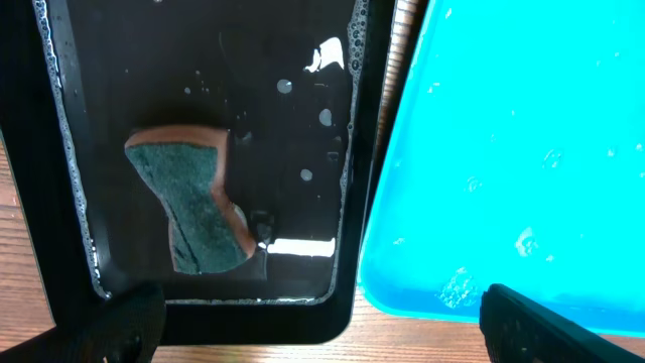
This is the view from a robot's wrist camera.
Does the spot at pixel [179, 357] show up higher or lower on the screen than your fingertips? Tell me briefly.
The spot at pixel [179, 357] is lower in the shot.
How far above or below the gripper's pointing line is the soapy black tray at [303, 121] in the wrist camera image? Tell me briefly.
1.6cm up in the tool frame.
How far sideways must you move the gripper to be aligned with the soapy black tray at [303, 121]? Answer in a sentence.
It comes to 1.2cm left.
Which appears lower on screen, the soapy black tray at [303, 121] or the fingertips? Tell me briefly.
In the image, the fingertips appear lower than the soapy black tray at [303, 121].
